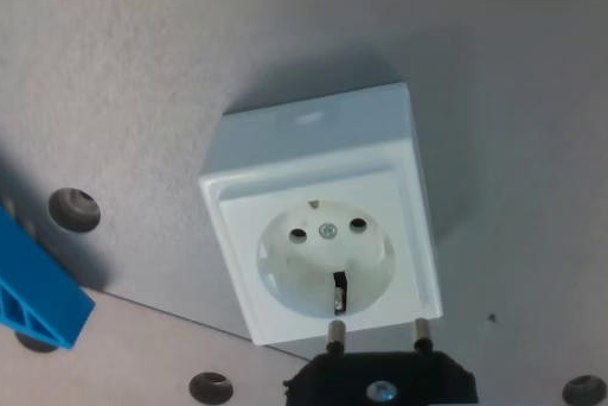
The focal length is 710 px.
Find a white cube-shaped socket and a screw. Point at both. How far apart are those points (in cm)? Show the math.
White cube-shaped socket: pixel (313, 190), depth ≈ 19.5 cm
Screw: pixel (327, 230), depth ≈ 22.0 cm
Difference across the image ≈ 1.1 cm
Depth difference = 22.0 − 19.5 = 2.5 cm
Distance = √(difference across the image² + depth difference²) = √(1.1² + 2.5²) = 2.7 cm
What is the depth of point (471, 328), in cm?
28.0
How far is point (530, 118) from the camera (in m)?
0.24
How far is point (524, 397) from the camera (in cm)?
29.8
